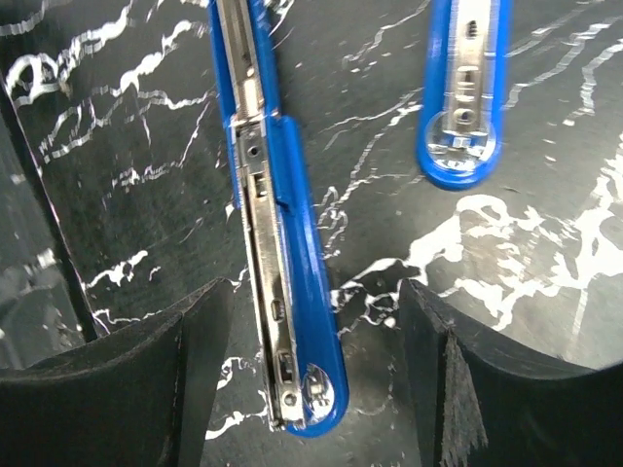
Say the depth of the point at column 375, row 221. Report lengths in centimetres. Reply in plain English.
The depth of the point at column 375, row 221 is 20.0cm.

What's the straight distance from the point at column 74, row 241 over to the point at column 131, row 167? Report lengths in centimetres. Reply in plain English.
Measured in 3D, the distance from the point at column 74, row 241 to the point at column 131, row 167 is 5.4cm.

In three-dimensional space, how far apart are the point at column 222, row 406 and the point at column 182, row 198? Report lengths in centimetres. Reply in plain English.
The vector from the point at column 222, row 406 to the point at column 182, row 198 has a length of 10.9cm.

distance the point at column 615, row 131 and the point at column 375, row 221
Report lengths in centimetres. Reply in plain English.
distance from the point at column 615, row 131 to the point at column 375, row 221 is roughly 11.2cm

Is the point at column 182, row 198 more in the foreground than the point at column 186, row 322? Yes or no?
No

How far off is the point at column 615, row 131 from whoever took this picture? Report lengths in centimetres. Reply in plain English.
The camera sees the point at column 615, row 131 at a depth of 17.5cm.

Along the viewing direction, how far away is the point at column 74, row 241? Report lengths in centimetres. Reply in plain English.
The distance from the camera to the point at column 74, row 241 is 24.4cm.

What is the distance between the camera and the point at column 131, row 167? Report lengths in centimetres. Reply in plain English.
The point at column 131, row 167 has a depth from the camera of 23.8cm.

